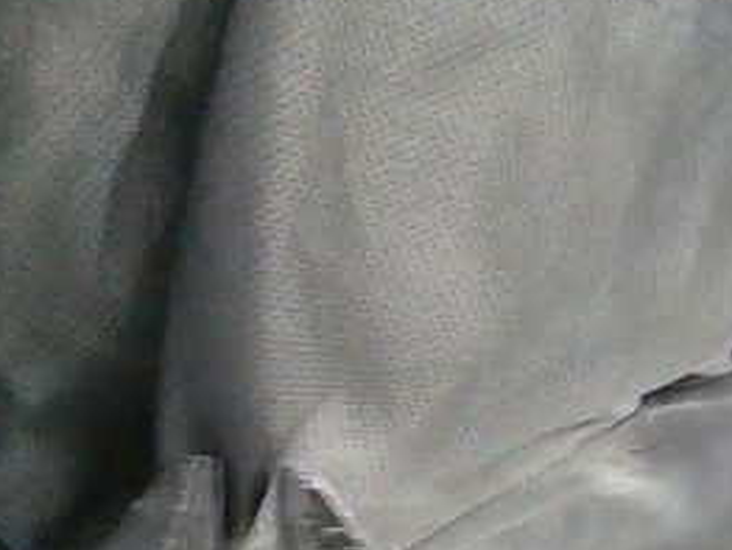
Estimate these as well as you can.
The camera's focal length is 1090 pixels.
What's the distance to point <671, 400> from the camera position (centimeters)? 27.9cm
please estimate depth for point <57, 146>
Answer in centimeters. 13.8cm
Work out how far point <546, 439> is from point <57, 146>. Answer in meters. 0.132m
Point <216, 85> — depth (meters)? 0.145m
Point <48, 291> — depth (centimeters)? 14.6cm
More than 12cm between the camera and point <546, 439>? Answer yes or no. Yes
